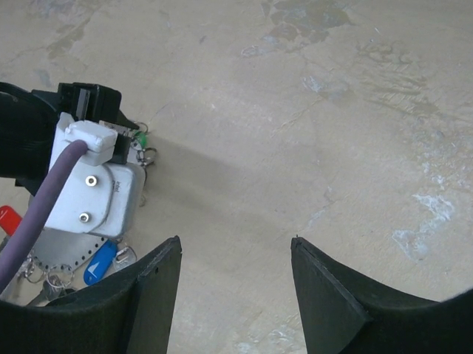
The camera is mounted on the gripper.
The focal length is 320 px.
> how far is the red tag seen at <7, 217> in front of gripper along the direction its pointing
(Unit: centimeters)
roughly 14.1 centimeters
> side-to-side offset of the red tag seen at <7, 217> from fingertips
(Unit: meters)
left: 0.269 meters
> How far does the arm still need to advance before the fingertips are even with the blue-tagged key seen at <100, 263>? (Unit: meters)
roughly 0.081 meters
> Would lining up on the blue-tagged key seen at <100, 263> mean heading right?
no
